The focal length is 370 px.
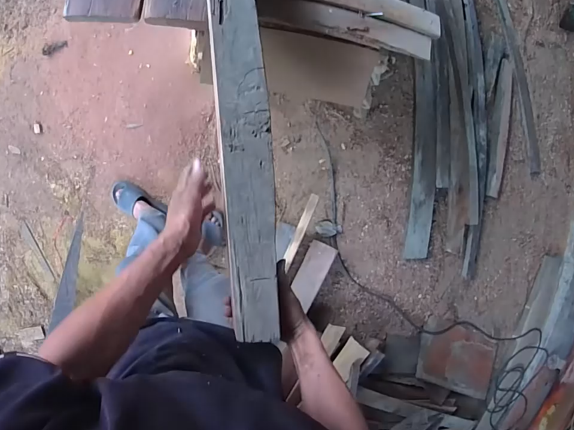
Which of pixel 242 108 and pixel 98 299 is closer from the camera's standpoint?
pixel 98 299

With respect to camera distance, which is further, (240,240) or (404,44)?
(404,44)

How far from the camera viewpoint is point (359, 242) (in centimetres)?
153.4

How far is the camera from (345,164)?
4.696 ft

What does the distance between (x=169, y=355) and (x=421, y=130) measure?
137.7cm

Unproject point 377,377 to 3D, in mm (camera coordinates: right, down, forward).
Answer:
(453, 752, 1580)

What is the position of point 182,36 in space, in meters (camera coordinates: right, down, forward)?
(-0.349, -0.646, 1.172)

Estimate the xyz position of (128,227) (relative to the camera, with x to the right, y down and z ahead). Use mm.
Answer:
(-586, 48, 1279)

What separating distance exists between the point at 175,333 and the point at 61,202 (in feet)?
3.144

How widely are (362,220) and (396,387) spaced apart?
33.87 inches

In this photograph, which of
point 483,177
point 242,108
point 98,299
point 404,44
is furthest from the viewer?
point 483,177

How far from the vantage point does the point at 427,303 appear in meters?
1.642

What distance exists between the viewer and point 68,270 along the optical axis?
3.835ft

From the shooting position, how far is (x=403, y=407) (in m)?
1.526

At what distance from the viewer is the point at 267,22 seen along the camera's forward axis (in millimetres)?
669

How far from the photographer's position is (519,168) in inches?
66.38

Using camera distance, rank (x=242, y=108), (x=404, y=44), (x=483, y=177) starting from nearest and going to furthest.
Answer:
(x=242, y=108), (x=404, y=44), (x=483, y=177)

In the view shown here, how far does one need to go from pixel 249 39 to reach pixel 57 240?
1172 mm

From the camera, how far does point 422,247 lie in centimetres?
157.8

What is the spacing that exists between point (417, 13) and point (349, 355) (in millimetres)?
1225

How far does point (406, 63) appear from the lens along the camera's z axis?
56.40 inches

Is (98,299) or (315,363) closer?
(98,299)

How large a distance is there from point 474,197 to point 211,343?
1.389 meters
